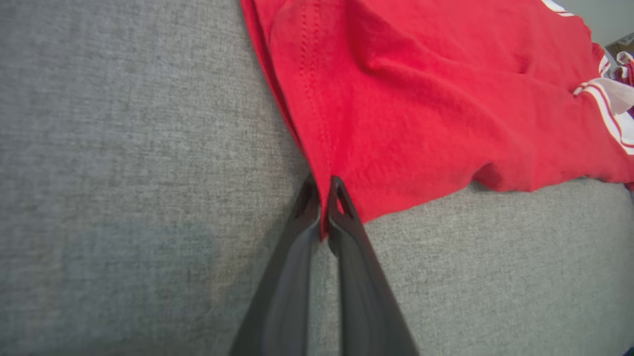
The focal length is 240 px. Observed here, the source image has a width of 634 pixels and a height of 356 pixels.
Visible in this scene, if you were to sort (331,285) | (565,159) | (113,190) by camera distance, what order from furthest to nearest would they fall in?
(565,159) > (331,285) > (113,190)

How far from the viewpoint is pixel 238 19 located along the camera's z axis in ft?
0.322

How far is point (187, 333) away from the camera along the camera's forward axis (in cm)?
7.3

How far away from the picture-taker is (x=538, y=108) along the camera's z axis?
0.176 meters

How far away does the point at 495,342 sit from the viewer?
0.122 metres

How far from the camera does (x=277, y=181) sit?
91 millimetres

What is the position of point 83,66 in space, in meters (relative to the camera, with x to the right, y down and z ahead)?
(-0.074, -0.034, 0.074)

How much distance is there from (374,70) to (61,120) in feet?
0.409

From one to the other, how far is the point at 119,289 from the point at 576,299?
0.881ft

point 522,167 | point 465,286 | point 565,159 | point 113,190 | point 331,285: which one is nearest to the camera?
point 113,190

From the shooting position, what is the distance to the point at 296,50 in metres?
0.108

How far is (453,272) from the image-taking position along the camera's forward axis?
4.58 inches

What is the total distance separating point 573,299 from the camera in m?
0.158

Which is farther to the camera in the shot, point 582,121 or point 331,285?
point 582,121

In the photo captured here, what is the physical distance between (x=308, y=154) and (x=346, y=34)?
0.069m

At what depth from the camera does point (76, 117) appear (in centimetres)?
7.1

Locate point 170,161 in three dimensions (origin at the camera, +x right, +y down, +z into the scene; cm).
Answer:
(-4.7, -0.3, 7.9)

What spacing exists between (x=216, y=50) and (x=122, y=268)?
81 mm

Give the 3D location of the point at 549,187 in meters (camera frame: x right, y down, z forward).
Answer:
(0.166, 0.011, 0.164)

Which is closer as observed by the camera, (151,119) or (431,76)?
(151,119)

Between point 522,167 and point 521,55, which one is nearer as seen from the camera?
point 522,167

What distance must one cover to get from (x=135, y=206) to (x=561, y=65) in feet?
1.134

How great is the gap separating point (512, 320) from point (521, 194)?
7.5 cm
